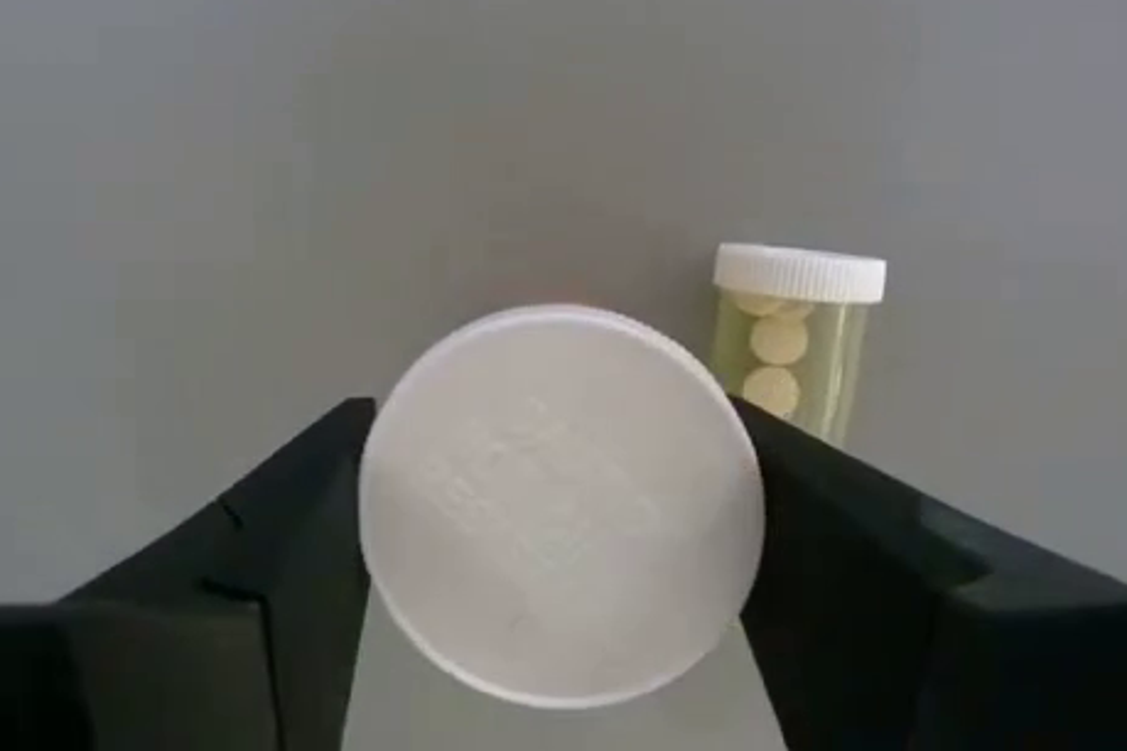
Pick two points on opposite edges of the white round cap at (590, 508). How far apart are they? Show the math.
Real span ≈ 4.2 cm
Opposite edges: (359, 508), (762, 508)
Apparent span = 762 - 359 = 403 px
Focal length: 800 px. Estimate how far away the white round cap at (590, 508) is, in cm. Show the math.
Distance = focal length · real span / apparent span = 800 · 4.2 / 403 = 8.3 cm
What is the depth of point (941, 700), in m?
0.061
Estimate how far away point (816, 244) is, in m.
0.146
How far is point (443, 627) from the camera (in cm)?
8.5
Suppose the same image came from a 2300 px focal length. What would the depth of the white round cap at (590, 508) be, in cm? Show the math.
Distance = focal length · real span / apparent span = 2300 · 4.2 / 403 = 24.0 cm
